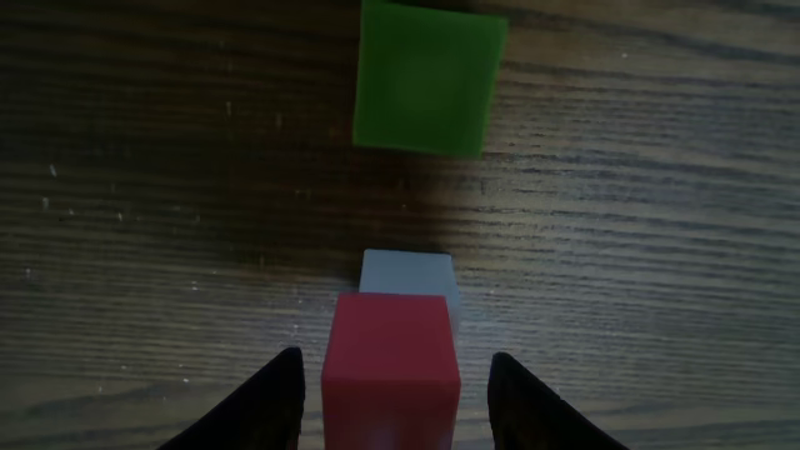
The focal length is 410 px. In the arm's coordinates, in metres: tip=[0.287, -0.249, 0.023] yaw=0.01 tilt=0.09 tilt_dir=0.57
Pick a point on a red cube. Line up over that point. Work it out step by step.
Red cube: at (390, 356)
Going straight down, the gripper lands at: (392, 375)
Offset right in the picture ≈ -0.001 m
Offset up in the picture ≈ 0.018 m
Picture right, in the arm's axes = (cos(yaw), sin(yaw)) = (cos(0.01), sin(0.01)) = (1.000, 0.010)
Picture up, in the arm's axes = (-sin(yaw), cos(yaw)) = (-0.010, 1.000)
Move = offset right * picture right + offset up * picture up = -0.001 * (1.000, 0.010) + 0.018 * (-0.010, 1.000) = (-0.001, 0.018) m
New position = tip + move = (0.287, -0.249) + (-0.001, 0.018) = (0.286, -0.231) m
Length of the move = sqrt((-0.001)^2 + 0.018^2) = 0.018 m
Already lined up (within 0.02 m)? 0.018 < 0.02, so yes
